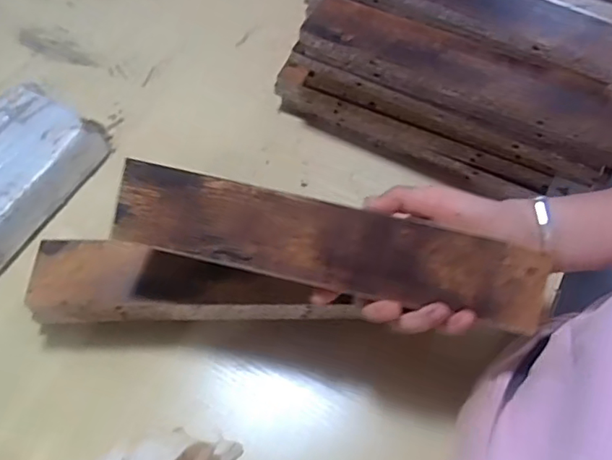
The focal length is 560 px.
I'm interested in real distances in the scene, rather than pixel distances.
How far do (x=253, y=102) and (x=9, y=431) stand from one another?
0.42 meters

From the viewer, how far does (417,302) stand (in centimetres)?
38.8

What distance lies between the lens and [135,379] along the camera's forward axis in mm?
521

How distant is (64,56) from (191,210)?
432 millimetres

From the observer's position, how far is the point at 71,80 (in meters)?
0.69

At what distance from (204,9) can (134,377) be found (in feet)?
1.62

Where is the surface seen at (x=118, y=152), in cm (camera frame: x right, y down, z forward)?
(-21.1, -8.8, 64.0)

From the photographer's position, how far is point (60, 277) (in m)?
0.49

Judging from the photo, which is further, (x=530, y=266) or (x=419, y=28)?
(x=419, y=28)

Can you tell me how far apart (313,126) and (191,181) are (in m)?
0.28

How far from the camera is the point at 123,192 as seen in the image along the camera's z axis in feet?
1.35

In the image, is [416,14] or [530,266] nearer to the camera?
[530,266]

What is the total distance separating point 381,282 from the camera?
391mm

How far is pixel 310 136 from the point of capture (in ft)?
2.11

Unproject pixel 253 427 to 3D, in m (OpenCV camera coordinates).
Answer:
(-0.045, 0.172, 0.499)

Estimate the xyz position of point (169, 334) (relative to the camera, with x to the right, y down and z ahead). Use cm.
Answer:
(-12.5, 9.5, 52.5)

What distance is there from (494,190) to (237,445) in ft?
1.21

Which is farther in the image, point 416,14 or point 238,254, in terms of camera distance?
point 416,14

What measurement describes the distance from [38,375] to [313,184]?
321mm

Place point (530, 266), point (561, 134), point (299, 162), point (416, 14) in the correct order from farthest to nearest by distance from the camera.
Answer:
point (299, 162) > point (416, 14) > point (561, 134) > point (530, 266)

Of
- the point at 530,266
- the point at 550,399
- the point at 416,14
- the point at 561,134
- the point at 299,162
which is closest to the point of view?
the point at 550,399

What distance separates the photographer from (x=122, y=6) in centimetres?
75.6

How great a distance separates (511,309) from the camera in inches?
14.86
